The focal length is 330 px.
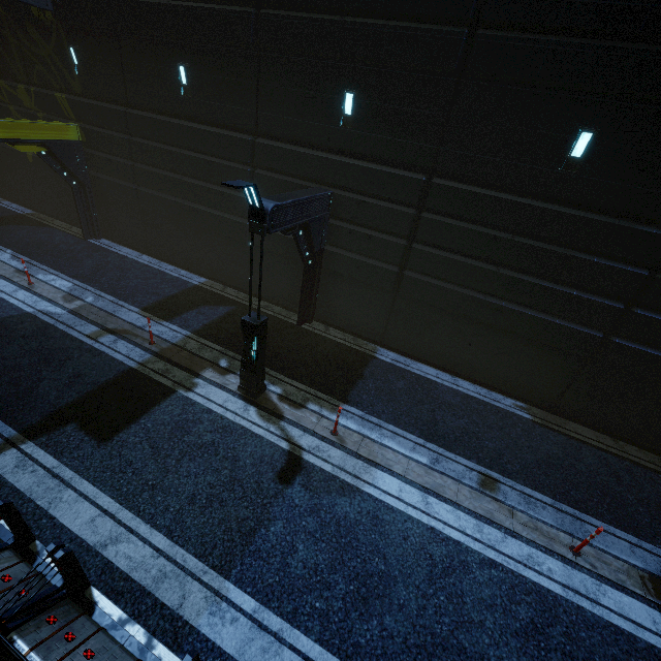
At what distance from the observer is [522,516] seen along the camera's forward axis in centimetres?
754

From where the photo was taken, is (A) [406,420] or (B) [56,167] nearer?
(A) [406,420]

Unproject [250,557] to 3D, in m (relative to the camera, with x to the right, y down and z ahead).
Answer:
(-1.46, 4.14, 6.03)

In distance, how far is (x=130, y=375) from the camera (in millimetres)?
9266

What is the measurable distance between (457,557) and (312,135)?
1168cm

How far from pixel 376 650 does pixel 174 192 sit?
15.2m

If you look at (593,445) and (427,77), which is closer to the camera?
(427,77)

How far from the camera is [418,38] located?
807 cm

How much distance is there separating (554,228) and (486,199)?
184cm

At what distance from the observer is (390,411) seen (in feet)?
31.8

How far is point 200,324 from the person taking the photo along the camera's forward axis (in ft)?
38.8

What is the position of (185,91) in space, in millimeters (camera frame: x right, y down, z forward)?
(-5060, -8336, 11523)

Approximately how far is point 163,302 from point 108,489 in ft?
25.1

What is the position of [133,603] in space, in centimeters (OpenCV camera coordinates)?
(-312, 433, 524)

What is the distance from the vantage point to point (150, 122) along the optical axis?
12453 mm

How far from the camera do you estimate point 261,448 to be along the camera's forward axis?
7.97 m

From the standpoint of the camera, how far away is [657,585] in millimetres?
6746

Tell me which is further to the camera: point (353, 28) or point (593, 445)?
point (593, 445)

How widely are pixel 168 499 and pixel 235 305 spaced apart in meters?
8.03

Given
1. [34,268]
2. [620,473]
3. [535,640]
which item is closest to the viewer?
[535,640]

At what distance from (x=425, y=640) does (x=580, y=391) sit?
8.48m

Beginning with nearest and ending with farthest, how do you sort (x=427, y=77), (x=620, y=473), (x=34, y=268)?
(x=427, y=77) < (x=620, y=473) < (x=34, y=268)

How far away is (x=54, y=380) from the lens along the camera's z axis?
869 cm
